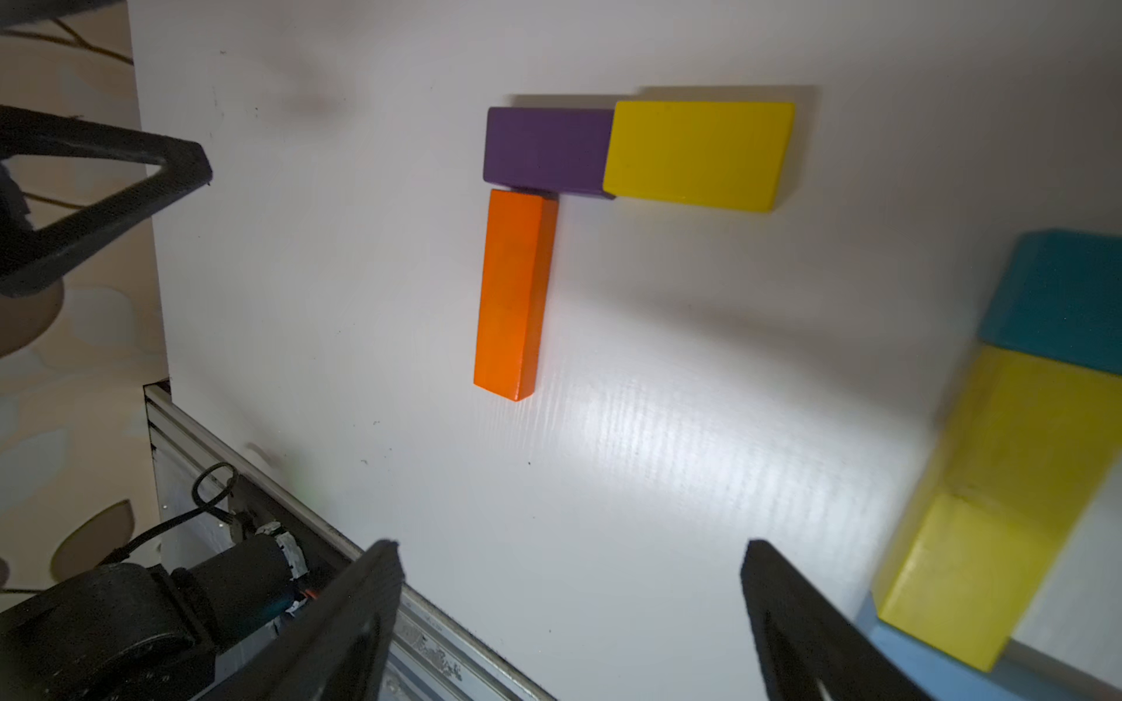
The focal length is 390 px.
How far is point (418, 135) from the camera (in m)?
0.205
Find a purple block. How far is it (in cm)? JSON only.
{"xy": [547, 147], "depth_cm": 16.3}
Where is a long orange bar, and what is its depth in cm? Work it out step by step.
Pixel: (523, 215)
Opposite edges: (481, 292), (545, 300)
Apparent size = sqrt((545 - 481)^2 + (300 - 292)^2) = 64 px
Actual size: about 3.1 cm
Distance from the camera = focal length * actual size / apparent size = 390 * 3.1 / 64 = 18.9 cm
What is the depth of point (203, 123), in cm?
30.0
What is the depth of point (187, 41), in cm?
29.6
